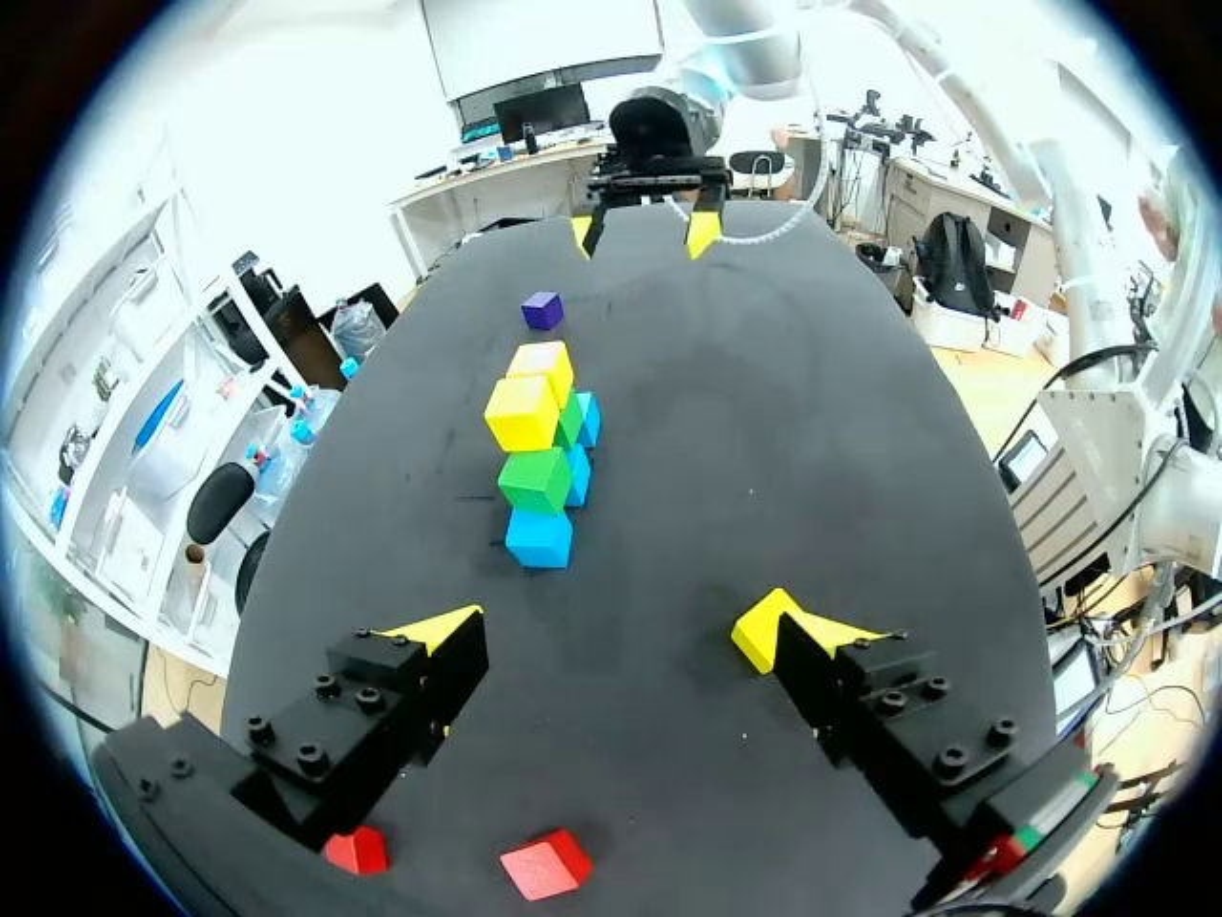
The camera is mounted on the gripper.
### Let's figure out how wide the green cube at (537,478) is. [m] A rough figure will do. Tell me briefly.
About 0.04 metres across.

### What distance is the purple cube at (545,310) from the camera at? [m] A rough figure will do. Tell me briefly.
Somewhere near 0.39 metres.

